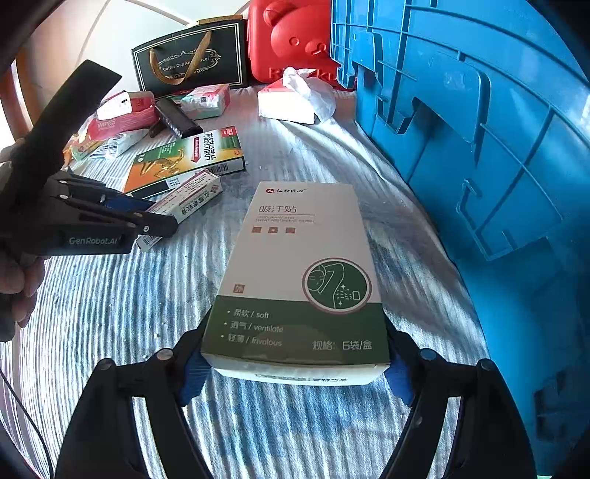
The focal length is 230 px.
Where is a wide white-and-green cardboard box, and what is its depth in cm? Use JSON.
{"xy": [295, 280], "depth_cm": 10.5}
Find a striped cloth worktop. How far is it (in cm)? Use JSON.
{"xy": [111, 313], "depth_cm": 14.1}
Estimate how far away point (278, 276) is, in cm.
10.7
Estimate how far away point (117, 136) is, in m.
0.254
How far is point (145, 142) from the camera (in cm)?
28.7
